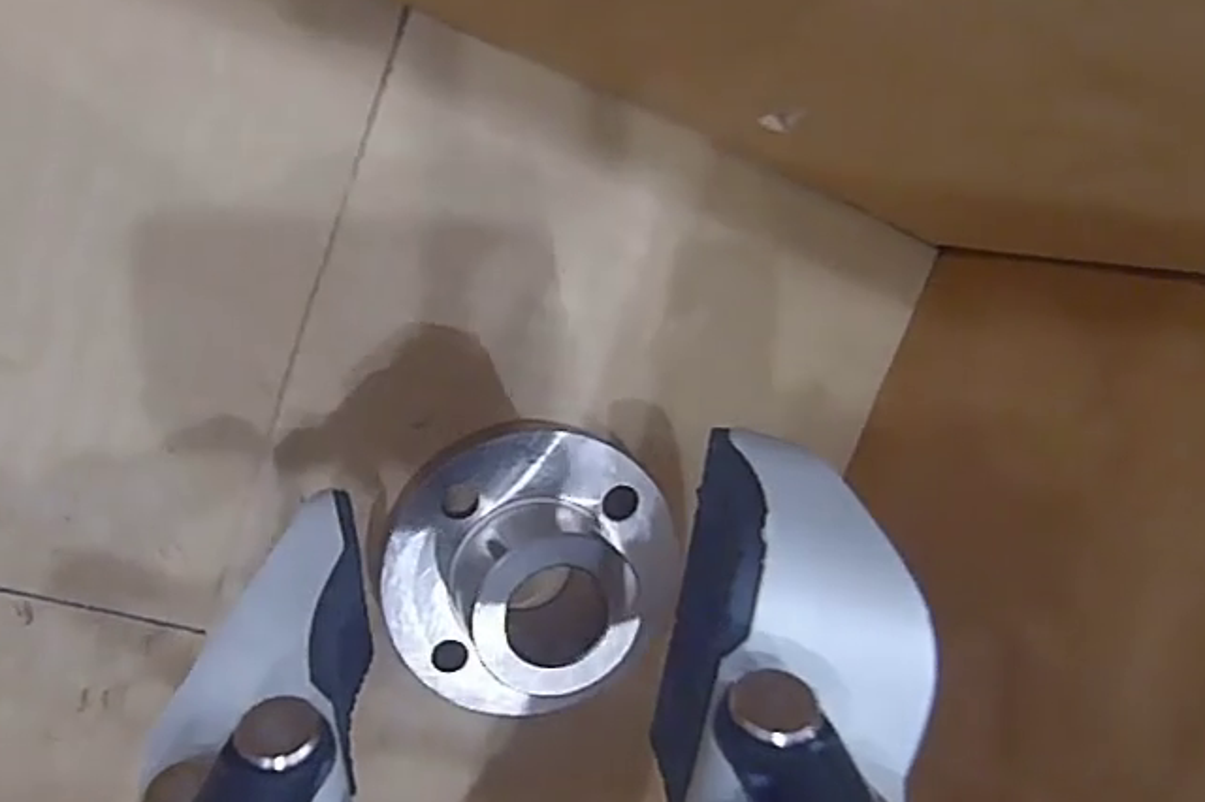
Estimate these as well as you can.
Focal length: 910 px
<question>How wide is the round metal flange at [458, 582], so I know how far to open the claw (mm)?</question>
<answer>Close to 55 millimetres.</answer>
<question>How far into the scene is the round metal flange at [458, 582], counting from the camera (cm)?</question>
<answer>I'd estimate 16.0 centimetres.</answer>
